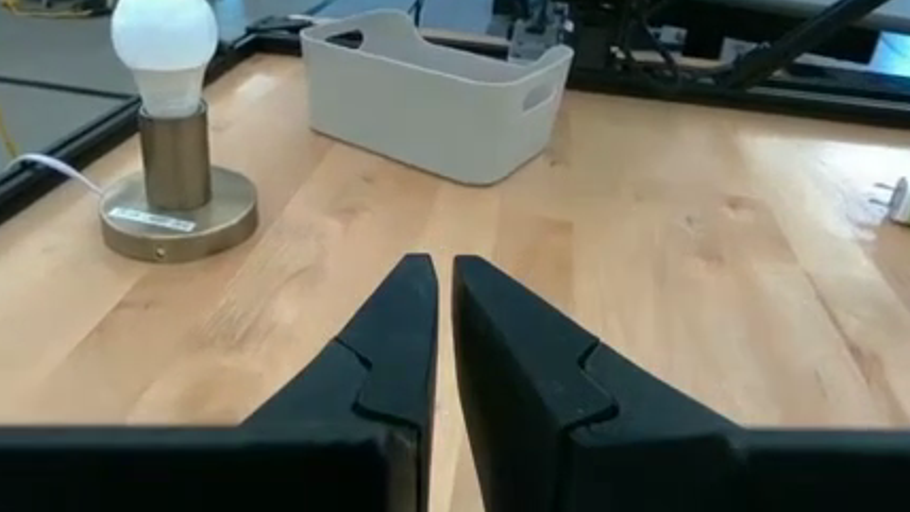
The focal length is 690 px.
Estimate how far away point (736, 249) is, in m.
0.450
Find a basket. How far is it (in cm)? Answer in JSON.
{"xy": [449, 109], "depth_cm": 48.6}
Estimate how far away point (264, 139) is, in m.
0.578
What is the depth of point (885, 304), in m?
0.400
